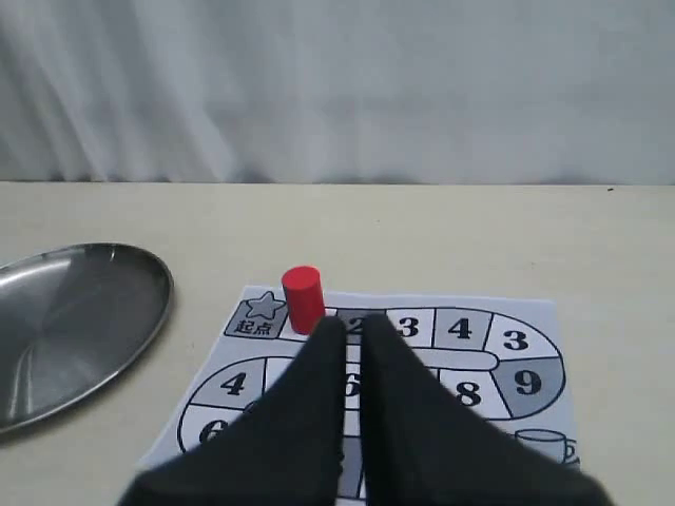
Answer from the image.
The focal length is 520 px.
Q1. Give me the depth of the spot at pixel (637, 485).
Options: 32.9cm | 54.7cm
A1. 32.9cm

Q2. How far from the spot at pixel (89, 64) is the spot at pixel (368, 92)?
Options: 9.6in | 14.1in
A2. 14.1in

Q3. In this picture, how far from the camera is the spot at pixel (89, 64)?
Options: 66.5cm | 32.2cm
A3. 66.5cm

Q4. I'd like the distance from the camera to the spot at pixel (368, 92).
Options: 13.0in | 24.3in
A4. 24.3in

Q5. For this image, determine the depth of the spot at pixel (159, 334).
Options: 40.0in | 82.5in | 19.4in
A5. 19.4in

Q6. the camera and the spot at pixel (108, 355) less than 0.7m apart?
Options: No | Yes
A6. Yes

